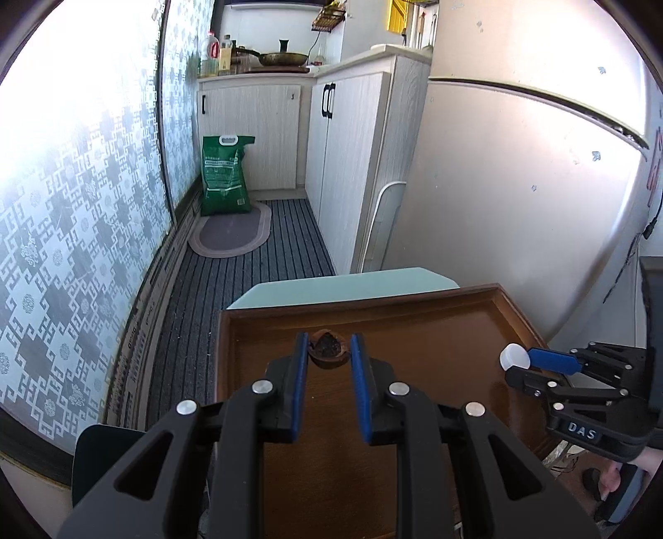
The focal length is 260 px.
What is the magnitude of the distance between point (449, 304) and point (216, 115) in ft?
4.35

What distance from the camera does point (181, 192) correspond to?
1.04 m

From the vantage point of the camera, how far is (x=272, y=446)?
4.73 inches

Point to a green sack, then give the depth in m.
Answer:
[223,182], 1.134 m

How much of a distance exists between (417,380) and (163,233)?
36.71 inches

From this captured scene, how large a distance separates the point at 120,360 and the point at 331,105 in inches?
38.54

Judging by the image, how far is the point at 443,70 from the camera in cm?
29.9

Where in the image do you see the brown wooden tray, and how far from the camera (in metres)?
(456, 331), 0.201 metres

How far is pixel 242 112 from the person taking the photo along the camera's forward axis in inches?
40.69

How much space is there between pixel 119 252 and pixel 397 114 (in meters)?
0.71

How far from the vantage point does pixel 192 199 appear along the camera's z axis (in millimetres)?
1126

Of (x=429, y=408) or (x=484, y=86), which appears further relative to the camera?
(x=484, y=86)

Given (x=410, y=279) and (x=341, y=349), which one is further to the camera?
(x=410, y=279)

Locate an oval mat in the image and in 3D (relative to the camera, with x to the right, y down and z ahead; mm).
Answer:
[231, 232], at (-448, -194, 1098)

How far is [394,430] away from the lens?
6.5 centimetres

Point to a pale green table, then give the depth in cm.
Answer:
(348, 287), 25.6 cm

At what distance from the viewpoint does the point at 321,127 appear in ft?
2.94

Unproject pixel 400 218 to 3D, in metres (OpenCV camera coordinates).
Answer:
(0.157, -0.125, 0.540)

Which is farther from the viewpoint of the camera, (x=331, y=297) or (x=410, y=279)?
(x=410, y=279)

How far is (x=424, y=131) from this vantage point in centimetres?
40.0

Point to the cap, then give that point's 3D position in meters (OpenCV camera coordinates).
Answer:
(514, 358), at (0.157, 0.070, 0.165)

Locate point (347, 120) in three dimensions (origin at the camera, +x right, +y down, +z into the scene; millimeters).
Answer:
(50, -421, 606)
